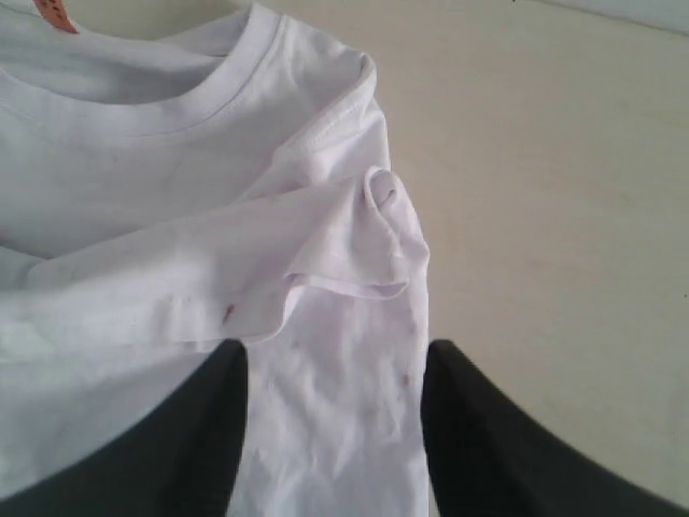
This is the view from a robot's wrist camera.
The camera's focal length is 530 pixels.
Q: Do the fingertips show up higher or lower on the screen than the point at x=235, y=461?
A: The fingertips are higher in the image.
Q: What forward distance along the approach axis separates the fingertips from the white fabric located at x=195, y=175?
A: Still 14.5 cm.
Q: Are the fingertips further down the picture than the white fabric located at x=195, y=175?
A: Yes.
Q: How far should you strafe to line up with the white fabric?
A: 6.7 cm left, roughly.
